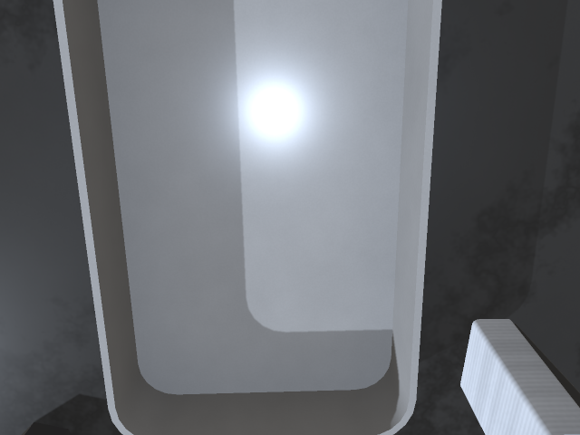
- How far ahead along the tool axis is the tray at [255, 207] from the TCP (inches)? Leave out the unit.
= 4.9
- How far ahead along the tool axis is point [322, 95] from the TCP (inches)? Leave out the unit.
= 5.2
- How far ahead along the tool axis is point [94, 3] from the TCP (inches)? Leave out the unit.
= 5.3
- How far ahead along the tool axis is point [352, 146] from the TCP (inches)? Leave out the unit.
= 5.1
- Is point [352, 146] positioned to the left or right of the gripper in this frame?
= right
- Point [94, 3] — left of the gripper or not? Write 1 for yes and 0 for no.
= 1
